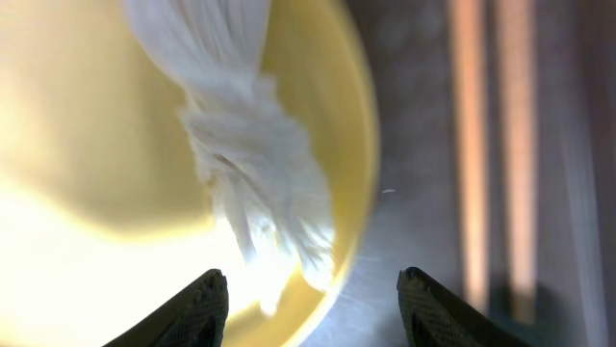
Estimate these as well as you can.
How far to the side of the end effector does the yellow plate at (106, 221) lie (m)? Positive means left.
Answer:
0.072
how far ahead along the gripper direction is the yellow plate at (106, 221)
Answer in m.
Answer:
0.021
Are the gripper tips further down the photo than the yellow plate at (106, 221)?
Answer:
yes
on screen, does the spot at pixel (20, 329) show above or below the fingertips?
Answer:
below
